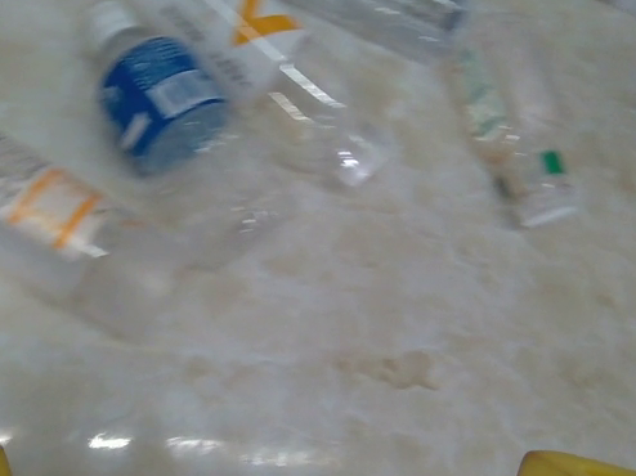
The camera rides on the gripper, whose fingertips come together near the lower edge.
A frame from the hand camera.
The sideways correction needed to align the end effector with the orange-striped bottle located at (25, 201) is 109 millimeters left.
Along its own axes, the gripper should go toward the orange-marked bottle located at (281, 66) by 10 millimeters right and 59 millimeters up.
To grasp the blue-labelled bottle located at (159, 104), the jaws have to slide left.
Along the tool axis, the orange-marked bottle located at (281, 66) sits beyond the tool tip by 254 millimeters.
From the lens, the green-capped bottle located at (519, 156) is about 388 millimeters away.
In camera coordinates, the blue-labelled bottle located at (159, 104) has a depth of 263 millimeters.
